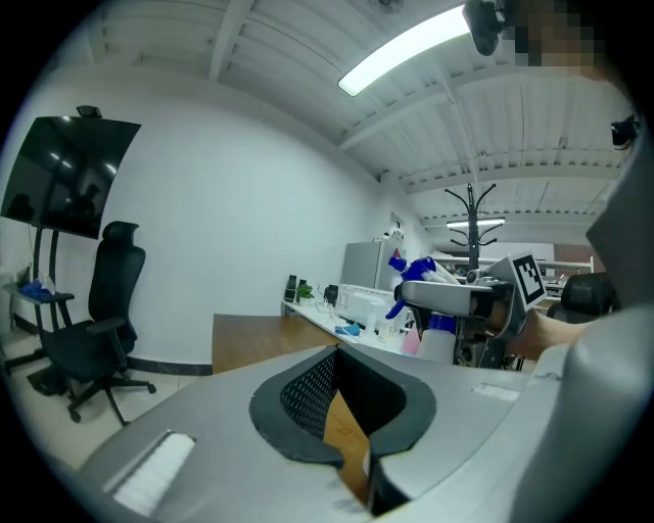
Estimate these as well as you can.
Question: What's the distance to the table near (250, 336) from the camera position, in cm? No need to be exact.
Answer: 61 centimetres

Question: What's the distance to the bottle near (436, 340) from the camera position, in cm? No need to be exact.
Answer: 15 centimetres

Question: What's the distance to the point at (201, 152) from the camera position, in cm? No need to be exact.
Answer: 85 centimetres

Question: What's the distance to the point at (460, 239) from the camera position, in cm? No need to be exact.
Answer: 324 centimetres

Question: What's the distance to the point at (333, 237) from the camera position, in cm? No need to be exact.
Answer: 172 centimetres

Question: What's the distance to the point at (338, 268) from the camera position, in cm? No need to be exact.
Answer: 179 centimetres

